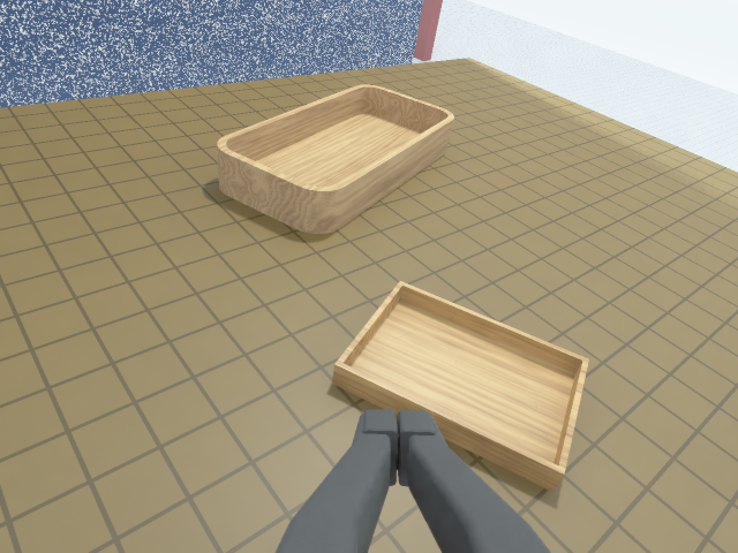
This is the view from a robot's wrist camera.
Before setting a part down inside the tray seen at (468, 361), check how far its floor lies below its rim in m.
0.01 metres
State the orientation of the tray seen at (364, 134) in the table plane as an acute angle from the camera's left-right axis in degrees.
58 degrees
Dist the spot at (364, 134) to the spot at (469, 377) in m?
0.27 metres
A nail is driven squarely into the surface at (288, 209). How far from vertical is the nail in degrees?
90 degrees
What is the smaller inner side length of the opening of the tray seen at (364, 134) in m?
0.09 metres
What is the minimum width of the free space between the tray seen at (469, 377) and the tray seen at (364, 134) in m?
0.07 metres
